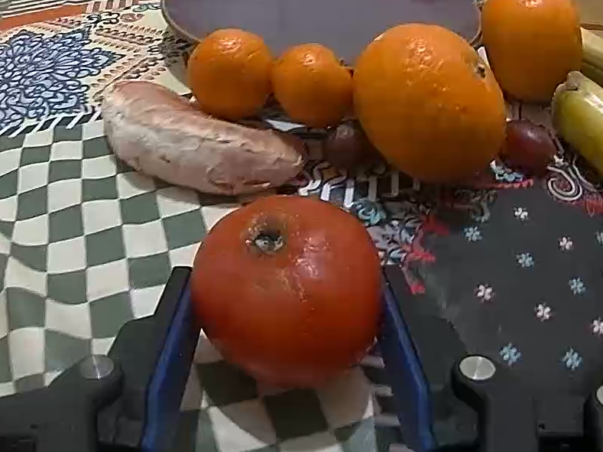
With the camera turning leftward, would whatever is at the centre of the current view leave the shot earlier or later than the large orange at (430, 105)?
later
Of two statements, 'the large orange at (430, 105) is left of the centre' and 'the large orange at (430, 105) is right of the centre', which is false, the first or the second?
the first
If a gradient fades the image to black at its bottom edge, which of the large orange at (430, 105) or the red tomato at (286, 281) would be dimmed more?
the red tomato
Calling sorted(objects, key=lambda o: o.y) on pixel coordinates with y pointing down, which is first, the large orange at (430, 105) or the red tomato at (286, 281)?
the large orange
In a depth map where nearer surfaces are rendered brighter, which of the red tomato at (286, 281) or the large orange at (430, 105) would appear brighter?
the red tomato
